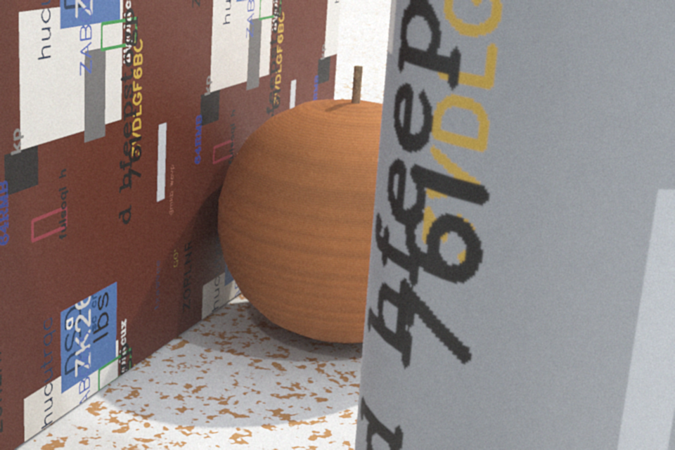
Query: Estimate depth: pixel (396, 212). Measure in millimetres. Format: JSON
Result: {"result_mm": 150}
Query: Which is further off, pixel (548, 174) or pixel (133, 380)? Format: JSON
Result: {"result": "pixel (133, 380)"}
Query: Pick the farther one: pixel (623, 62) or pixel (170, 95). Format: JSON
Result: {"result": "pixel (170, 95)"}
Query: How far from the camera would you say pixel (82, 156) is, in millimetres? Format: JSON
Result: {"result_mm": 252}
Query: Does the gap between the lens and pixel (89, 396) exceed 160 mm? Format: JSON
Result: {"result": true}
